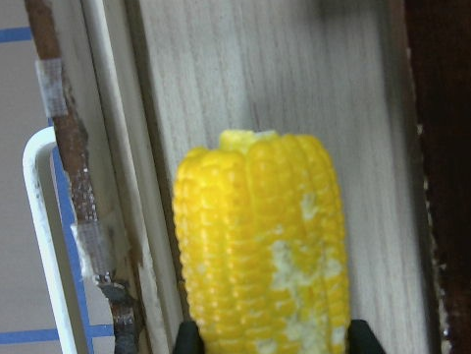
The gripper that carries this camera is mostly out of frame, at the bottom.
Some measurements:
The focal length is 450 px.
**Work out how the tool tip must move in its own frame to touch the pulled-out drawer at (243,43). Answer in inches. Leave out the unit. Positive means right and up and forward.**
(-0.4, 4.7, 3.4)

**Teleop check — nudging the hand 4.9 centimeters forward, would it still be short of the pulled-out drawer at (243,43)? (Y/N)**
Y.

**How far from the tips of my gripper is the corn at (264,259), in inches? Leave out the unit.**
1.8

